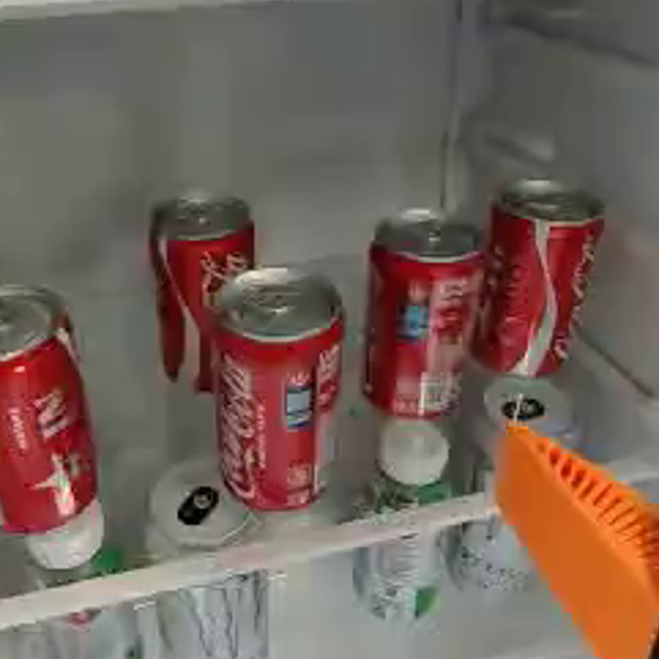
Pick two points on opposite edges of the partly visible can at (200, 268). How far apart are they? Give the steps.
Real size: about 11.4 cm
Opposite edges: (200, 192), (200, 392)
Size in pixels = 392 - 192 = 200 px
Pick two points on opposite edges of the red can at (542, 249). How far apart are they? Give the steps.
Real size: about 11.0 cm
Opposite edges: (522, 374), (554, 182)
Size in pixels = sqrt((554 - 522)^2 + (374 - 182)^2) = 195 px
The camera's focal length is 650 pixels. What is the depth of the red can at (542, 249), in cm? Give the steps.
Distance from the camera = focal length * real size / size in pixels = 650 * 11.0 / 195 = 36.7 cm
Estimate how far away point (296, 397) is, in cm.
27.3
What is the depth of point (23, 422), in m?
0.267
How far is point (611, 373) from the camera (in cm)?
38.4
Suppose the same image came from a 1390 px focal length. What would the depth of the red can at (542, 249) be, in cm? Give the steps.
Distance from the camera = focal length * real size / size in pixels = 1390 * 11.0 / 195 = 78.4 cm
